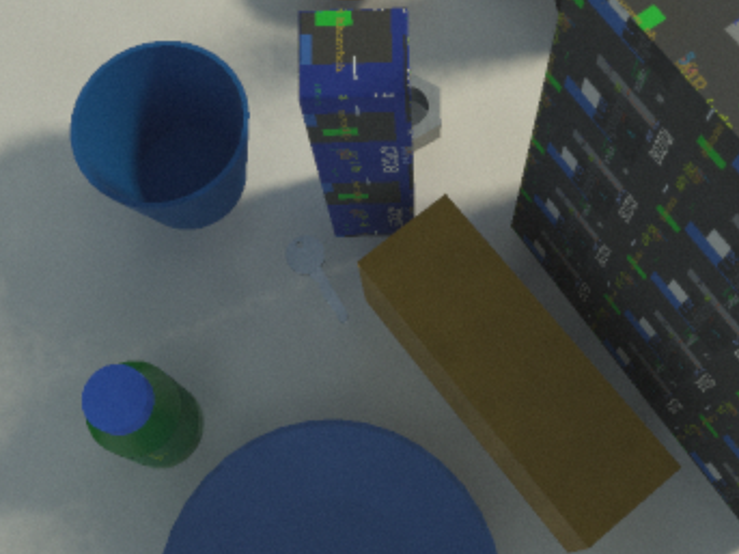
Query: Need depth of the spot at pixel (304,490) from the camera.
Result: 603 millimeters
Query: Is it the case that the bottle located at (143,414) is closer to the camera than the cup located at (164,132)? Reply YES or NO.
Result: YES
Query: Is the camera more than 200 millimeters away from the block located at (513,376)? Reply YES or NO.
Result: YES
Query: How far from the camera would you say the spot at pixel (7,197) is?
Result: 658 millimeters
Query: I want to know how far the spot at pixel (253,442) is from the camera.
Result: 592 millimeters
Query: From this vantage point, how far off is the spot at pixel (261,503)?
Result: 601 millimeters
